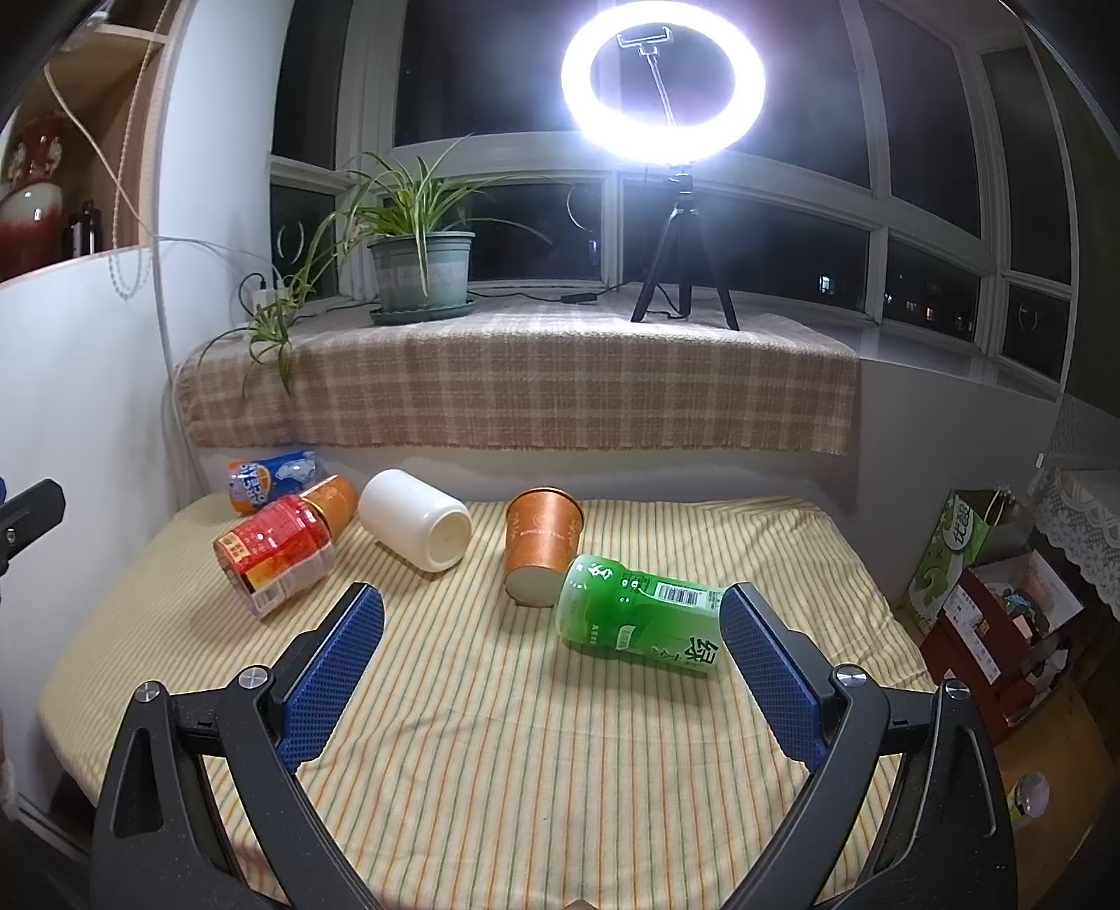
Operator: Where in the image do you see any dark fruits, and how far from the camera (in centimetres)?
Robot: dark fruits not visible
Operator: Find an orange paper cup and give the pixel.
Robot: <541, 554>
